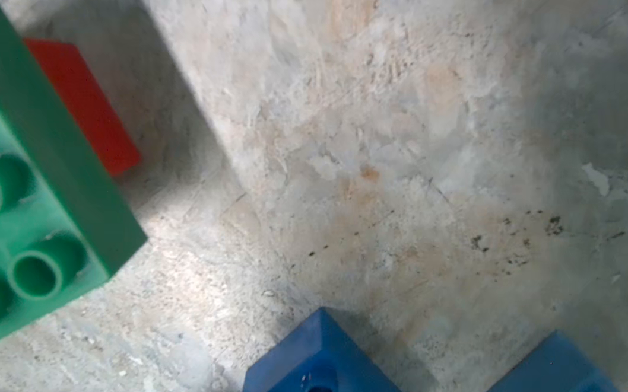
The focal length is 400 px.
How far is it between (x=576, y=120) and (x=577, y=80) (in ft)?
0.03

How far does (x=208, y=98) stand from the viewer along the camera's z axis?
107 millimetres

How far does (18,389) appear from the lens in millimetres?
127

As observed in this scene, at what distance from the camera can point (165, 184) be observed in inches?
4.42

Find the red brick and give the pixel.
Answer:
[83,109]

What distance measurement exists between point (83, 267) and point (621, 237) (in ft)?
0.48

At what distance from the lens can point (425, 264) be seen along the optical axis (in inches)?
4.79

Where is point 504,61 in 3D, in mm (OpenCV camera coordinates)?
(52, -34, 107)

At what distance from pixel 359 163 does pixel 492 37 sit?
4.7 centimetres

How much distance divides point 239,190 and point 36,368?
8.4 centimetres

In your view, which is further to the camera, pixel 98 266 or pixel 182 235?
pixel 182 235

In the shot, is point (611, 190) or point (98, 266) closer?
point (98, 266)

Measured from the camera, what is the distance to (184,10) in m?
0.10

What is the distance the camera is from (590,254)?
123 mm

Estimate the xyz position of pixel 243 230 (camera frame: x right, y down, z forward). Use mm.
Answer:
(-20, 9, 117)

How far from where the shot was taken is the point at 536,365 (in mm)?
126

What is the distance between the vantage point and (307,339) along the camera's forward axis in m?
0.12

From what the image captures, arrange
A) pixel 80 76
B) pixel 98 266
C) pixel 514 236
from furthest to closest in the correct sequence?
pixel 514 236, pixel 80 76, pixel 98 266
